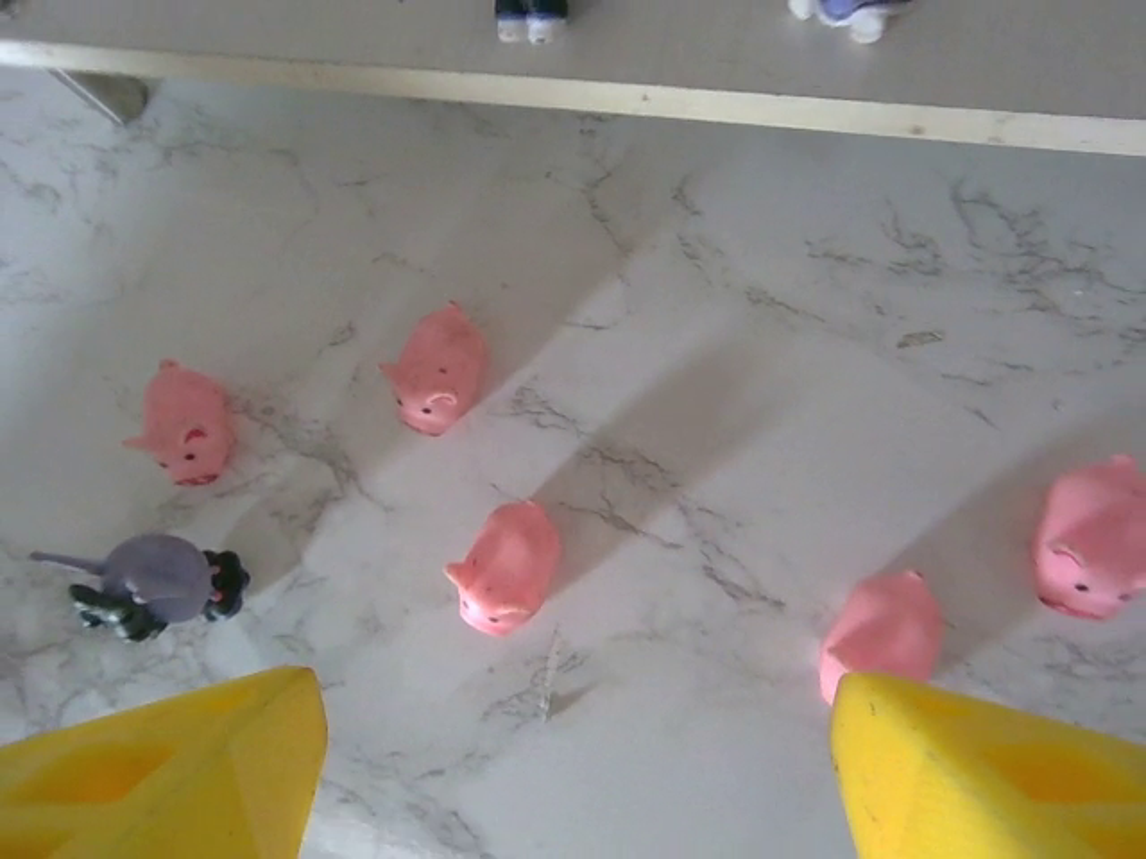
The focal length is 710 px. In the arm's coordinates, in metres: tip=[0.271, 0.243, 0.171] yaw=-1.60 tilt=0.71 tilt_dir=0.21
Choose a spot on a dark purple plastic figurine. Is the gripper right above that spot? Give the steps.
Dark purple plastic figurine: at (156, 580)
Spot straight below the gripper: (668, 652)
Offset right in the picture ≈ -0.166 m
Offset up in the picture ≈ 0.022 m
Picture right, in the arm's axes = (cos(yaw), sin(yaw)) = (cos(-1.60), sin(-1.60)) = (-0.029, -1.000)
Picture up, in the arm's axes = (-sin(yaw), cos(yaw)) = (1.000, -0.029)
Move = offset right × picture right + offset up × picture up = -0.166 × (-0.029, -1.000) + 0.022 × (1.000, -0.029) = (0.027, 0.165) m
New position = tip + move = (0.271, 0.243) + (0.027, 0.165) = (0.298, 0.408) m
Length of the move = √(0.027² + 0.165²) = 0.167 m
Lined up (within 0.02 m)? 0.167 ≥ 0.02, so no
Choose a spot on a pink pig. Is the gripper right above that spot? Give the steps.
Pink pig: at (1087, 546)
Spot straight below the gripper: (668, 652)
Offset right in the picture ≈ 0.124 m
Offset up in the picture ≈ 0.032 m
Picture right, in the arm's axes = (cos(yaw), sin(yaw)) = (cos(-1.60), sin(-1.60)) = (-0.029, -1.000)
Picture up, in the arm's axes = (-sin(yaw), cos(yaw)) = (1.000, -0.029)
Move = offset right × picture right + offset up × picture up = 0.124 × (-0.029, -1.000) + 0.032 × (1.000, -0.029) = (0.028, -0.125) m
New position = tip + move = (0.271, 0.243) + (0.028, -0.125) = (0.299, 0.118) m
Length of the move = √(0.028² + (-0.125)²) = 0.128 m
Lined up (within 0.02 m)? 0.128 ≥ 0.02, so no
